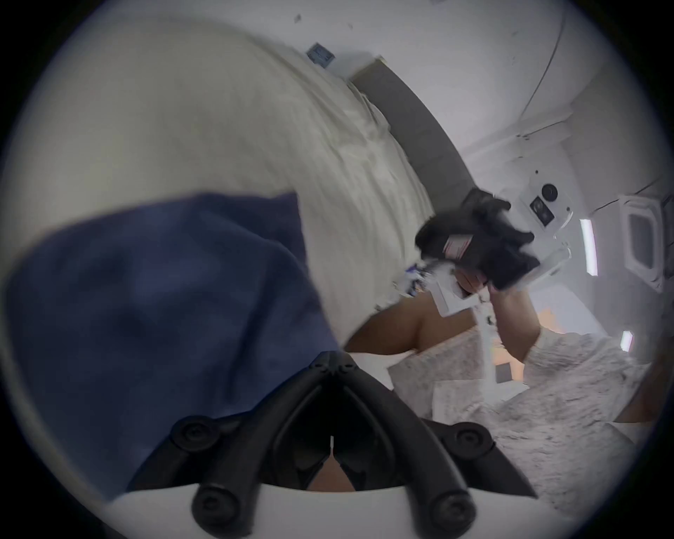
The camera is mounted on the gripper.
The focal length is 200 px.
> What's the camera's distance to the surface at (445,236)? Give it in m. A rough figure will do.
About 0.11 metres
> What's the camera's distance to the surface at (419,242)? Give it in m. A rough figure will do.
About 0.12 metres
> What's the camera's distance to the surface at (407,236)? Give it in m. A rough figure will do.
About 0.54 metres
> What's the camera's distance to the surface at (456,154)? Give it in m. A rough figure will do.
About 0.78 metres
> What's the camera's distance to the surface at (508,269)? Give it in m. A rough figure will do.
About 0.11 metres
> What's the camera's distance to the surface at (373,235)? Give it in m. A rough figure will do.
About 0.37 metres
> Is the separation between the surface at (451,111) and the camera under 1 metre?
No
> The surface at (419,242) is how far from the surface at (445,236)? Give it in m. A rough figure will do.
About 0.02 metres
